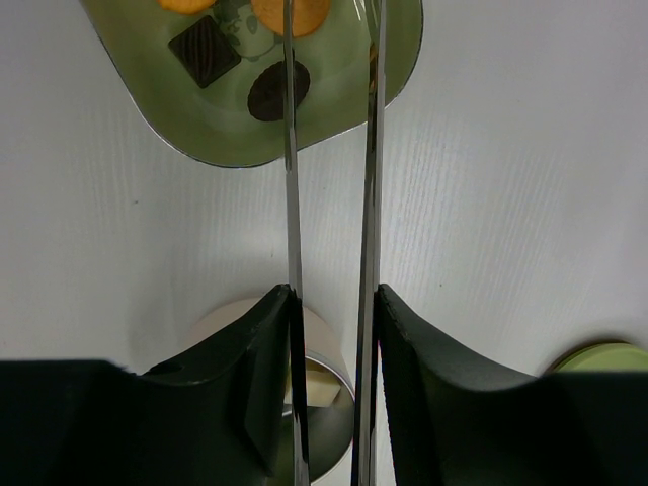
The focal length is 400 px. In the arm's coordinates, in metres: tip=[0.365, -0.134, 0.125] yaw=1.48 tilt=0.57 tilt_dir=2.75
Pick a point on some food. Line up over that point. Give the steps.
Food: pixel (200, 48)
Going straight down, the gripper lands at: (301, 219)
Offset right in the picture ≈ -0.050 m
Offset up in the picture ≈ 0.097 m
Picture right, in the arm's axes = (cos(yaw), sin(yaw)) = (cos(1.48), sin(1.48)) = (0.091, 0.996)
Picture up, in the arm's axes = (-sin(yaw), cos(yaw)) = (-0.996, 0.091)
Move = offset right × picture right + offset up × picture up = -0.050 × (0.091, 0.996) + 0.097 × (-0.996, 0.091) = (-0.101, -0.041) m
New position = tip + move = (0.365, -0.134) + (-0.101, -0.041) = (0.264, -0.175) m
Length of the move = √((-0.101)² + (-0.041)²) = 0.109 m
Lined up to begin with (within 0.02 m)? 0.109 ≥ 0.02, so no
